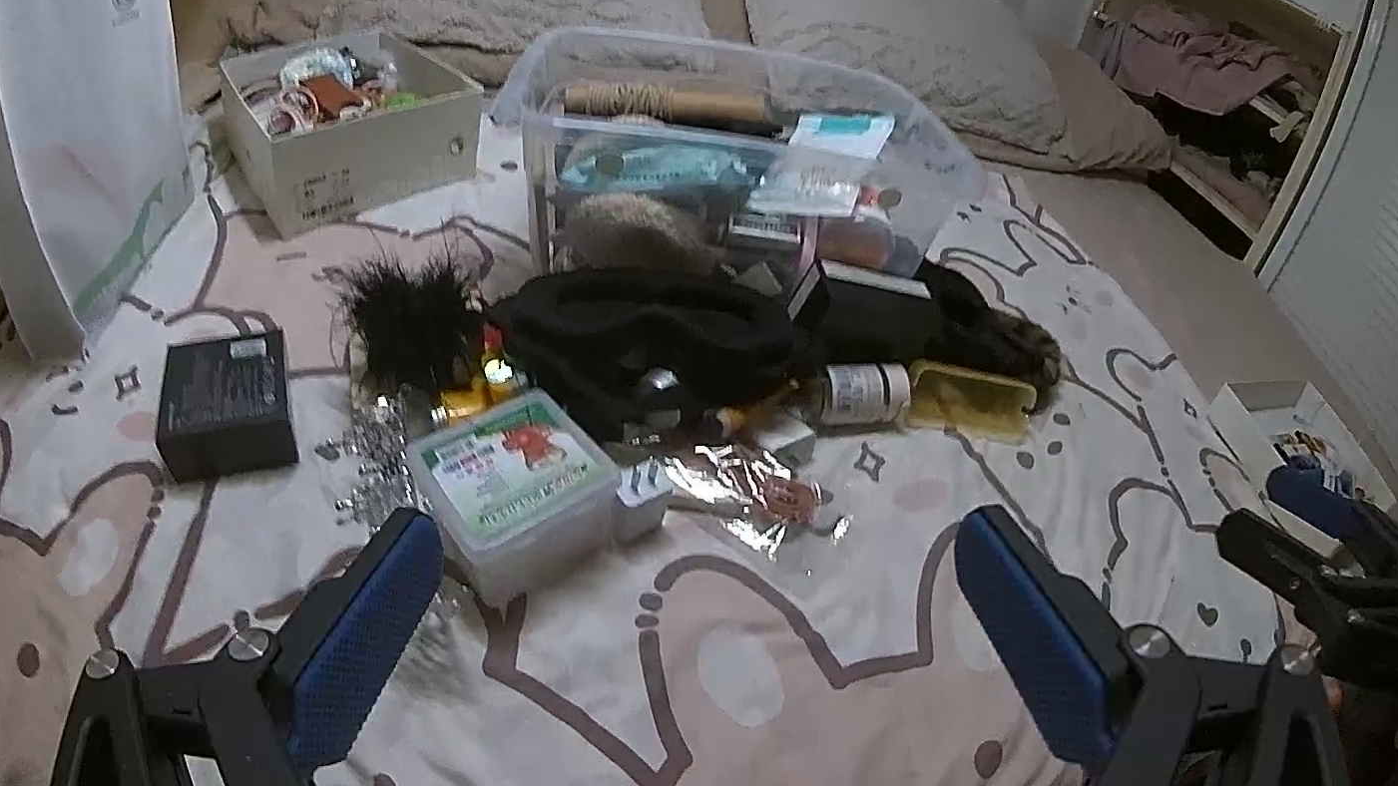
Q1. Is the small jar too wide for the fingers, given they open to 4 centimeters? Return JSON.
A1. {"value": true}

Q2. For the green-labelled plastic box seen at 511,482, the stationary target, which direction must the yellow tray seen at 969,412 be moved horizontally in the image? Return JSON.
A2. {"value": "left"}

Q3. Horizontally, relative to the green-labelled plastic box seen at 511,482, is the black box seen at 227,402 left or right in the picture? Return JSON.
A3. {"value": "left"}

